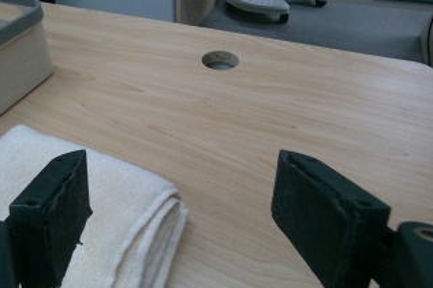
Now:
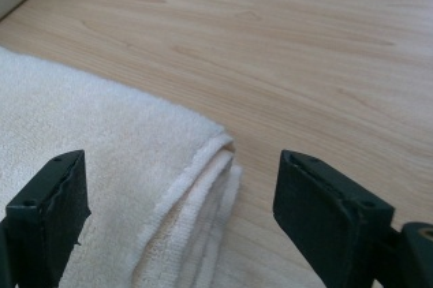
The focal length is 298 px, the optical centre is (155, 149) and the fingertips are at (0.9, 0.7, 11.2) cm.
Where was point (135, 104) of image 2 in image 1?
[120, 169]
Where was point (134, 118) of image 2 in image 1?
[119, 178]
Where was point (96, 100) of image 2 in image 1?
[96, 167]
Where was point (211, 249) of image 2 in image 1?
[166, 260]
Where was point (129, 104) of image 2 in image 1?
[116, 170]
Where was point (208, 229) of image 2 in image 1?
[164, 248]
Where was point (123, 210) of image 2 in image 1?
[112, 233]
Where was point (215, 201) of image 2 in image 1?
[168, 229]
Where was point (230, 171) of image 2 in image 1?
[179, 211]
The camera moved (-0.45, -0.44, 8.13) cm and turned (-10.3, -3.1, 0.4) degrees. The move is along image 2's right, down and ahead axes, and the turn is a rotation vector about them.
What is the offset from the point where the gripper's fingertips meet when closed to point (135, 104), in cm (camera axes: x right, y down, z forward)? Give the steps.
In image 1: (120, 169)
Lens distortion: small
Without the rotation = (120, 169) rotated by (10.3, 3.1, -0.4) degrees = (136, 115)
Parallax in y = 115 − 104 = 11 px
Pixels from centre = 115 − 149 = -34 px
Depth = (focal length × move down − pixels from centre × move ahead) / parallax = (298 × (-0.44) − (-34) × 8.13) / 11 = (-131.12 − (-276.42)) / 11 = 145.3 / 11 = 13.2 cm
Right of the camera = (x − centre x) × depth / focal length = (135 − 155) × 13.2 / 298 = -0.9 cm
Down from the camera = (y − centre y) × depth / focal length = (104 − 149) × 13.2 / 298 = -2.0 cm
From the fingertips = (right, down, depth) − fingertips = (-0.9, -2.0, 13.2) − (0.9, 0.7, 11.2) = (-1.8, -2.7, 2.0) cm
Would closing now pinch that exact spot? no
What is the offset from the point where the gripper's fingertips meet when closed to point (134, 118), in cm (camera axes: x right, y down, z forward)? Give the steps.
In image 1: (119, 178)
Lens distortion: small
Without the rotation = (119, 178) rotated by (10.3, 3.1, -0.4) degrees = (135, 124)
Parallax in y = 124 − 118 = 6 px, too small to triangulate
Estimated depth ≈ 12.0 cm
Right of the camera = (x − centre x) × depth / focal length = (134 − 155) × 12.0 / 298 = -0.8 cm
Down from the camera = (y − centre y) × depth / focal length = (118 − 149) × 12.0 / 298 = -1.2 cm
From the fingertips = (right, down, depth) − fingertips = (-0.8, -1.2, 12.0) − (0.9, 0.7, 11.2) = (-1.7, -1.9, 0.8) cm
Would closing now pinch that exact spot? maybe
